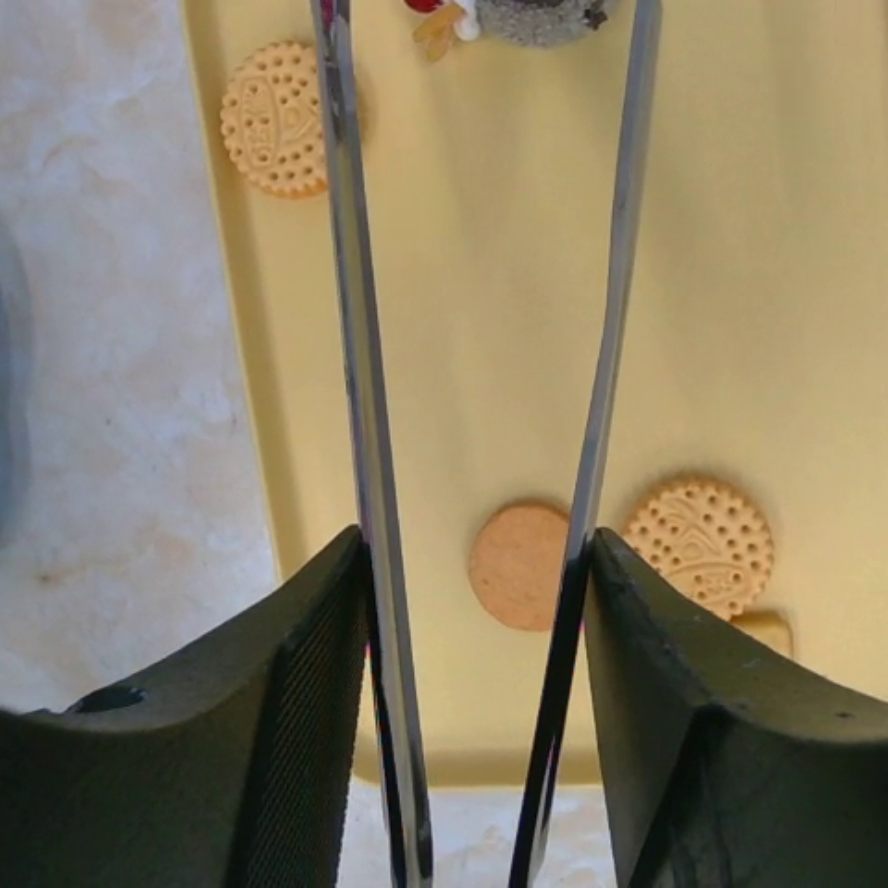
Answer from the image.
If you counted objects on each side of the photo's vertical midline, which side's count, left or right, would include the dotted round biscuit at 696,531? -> Right
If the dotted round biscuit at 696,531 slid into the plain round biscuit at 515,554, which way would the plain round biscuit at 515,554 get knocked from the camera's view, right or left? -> Left
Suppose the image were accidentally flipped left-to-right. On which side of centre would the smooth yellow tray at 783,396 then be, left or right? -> Left
